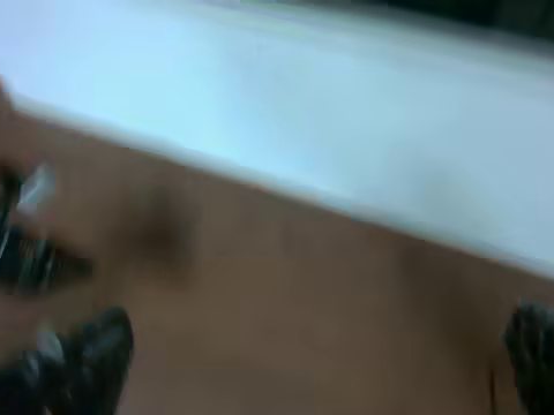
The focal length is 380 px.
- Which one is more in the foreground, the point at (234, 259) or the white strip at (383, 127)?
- the white strip at (383, 127)
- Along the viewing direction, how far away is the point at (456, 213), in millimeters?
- 696 millimeters
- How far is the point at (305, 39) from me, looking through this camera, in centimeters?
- 56.3 centimeters
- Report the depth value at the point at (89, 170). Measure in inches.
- 34.6 inches
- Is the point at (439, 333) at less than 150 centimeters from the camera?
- yes
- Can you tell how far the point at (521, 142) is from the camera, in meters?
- 0.535 meters
